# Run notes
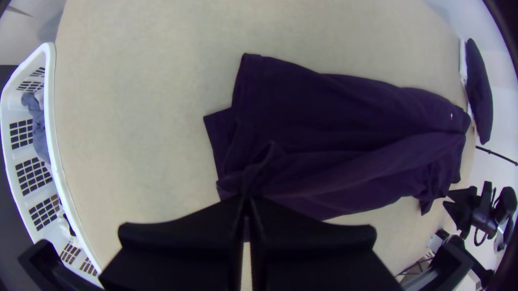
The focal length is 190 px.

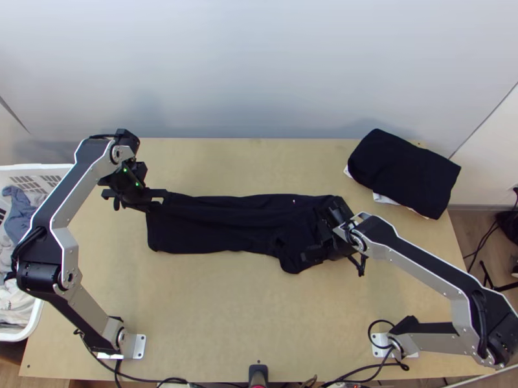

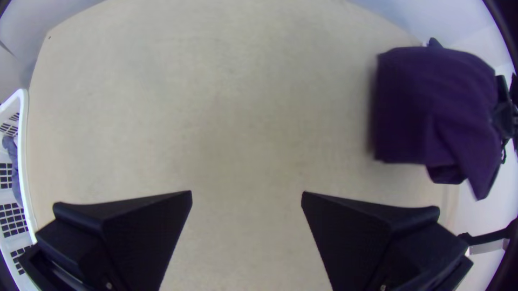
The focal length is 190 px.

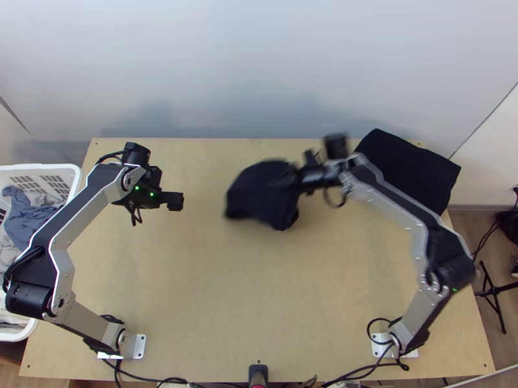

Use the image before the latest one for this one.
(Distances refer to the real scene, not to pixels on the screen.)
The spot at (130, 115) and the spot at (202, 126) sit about 3.3 inches from each other.
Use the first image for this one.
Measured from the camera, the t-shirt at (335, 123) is 7.7 inches away.
